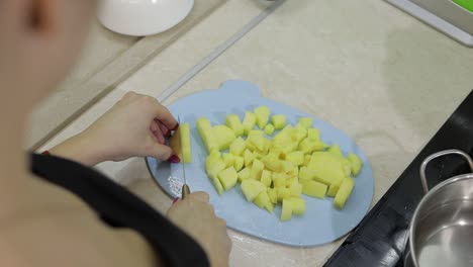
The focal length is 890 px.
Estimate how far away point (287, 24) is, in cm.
149.6
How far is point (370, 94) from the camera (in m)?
1.42
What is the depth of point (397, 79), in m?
1.44
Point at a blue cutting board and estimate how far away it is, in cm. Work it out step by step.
Pixel: (233, 198)
Edges: (169, 107), (355, 225)
Span in pixels = sqrt((355 - 169)^2 + (225 - 107)^2) = 220 px
Real span: about 32.0 cm
Depth = focal length * real span / span in pixels = 890 * 32.0 / 220 = 129.5 cm
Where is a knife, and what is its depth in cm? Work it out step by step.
Pixel: (185, 185)
Edges: (178, 116), (185, 197)
Span in pixels = sqrt((185 - 178)^2 + (197 - 116)^2) = 81 px
Real span: about 11.3 cm
Depth = focal length * real span / span in pixels = 890 * 11.3 / 81 = 124.2 cm
